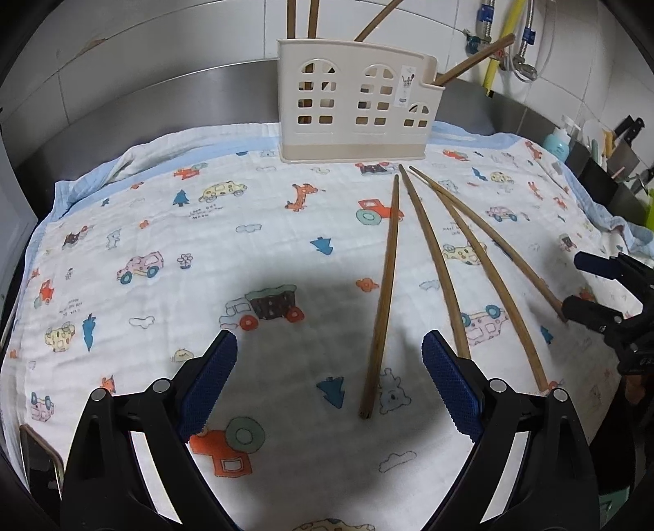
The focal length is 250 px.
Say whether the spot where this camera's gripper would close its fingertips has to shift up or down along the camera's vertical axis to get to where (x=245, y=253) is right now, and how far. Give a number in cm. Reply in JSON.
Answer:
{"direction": "up", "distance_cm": 4.3}

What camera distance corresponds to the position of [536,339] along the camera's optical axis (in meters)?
0.15

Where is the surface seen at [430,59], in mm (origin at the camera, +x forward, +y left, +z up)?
(222, -129, 263)

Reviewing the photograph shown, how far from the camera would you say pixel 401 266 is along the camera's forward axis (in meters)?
0.18

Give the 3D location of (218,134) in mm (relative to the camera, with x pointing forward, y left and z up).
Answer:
(280, 149, 173)

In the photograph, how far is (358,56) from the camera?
0.580 feet

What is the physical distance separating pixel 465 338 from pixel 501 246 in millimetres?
120

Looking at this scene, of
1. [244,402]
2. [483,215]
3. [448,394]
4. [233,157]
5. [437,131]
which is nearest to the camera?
[448,394]

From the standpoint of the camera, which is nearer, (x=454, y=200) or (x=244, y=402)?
(x=244, y=402)

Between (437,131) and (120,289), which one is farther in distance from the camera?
(437,131)

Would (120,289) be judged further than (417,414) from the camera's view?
Yes

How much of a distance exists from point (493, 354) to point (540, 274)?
0.407 feet

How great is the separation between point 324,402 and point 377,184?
0.691 feet

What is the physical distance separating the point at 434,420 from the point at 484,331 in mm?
75

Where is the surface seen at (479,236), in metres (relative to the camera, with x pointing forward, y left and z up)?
(0.212, -0.144, 0.027)

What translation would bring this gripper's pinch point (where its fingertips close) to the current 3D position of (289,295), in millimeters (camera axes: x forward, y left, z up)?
(32, 26, 14)

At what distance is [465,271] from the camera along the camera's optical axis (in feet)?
0.61

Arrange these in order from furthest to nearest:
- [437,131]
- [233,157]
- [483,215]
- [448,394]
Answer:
[437,131] → [233,157] → [483,215] → [448,394]

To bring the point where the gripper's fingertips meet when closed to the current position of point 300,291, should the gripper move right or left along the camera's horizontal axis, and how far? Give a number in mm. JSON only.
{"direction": "left", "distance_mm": 19}

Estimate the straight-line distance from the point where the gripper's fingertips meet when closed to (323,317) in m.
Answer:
0.02

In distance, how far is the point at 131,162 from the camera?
24.4 cm

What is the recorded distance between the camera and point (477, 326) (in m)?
0.15

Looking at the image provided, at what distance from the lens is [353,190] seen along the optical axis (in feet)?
0.79

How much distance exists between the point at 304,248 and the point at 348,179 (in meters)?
0.10

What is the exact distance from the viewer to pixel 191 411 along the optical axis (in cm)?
6.3

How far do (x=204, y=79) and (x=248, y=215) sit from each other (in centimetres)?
21.8

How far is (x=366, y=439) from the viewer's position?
0.11 m
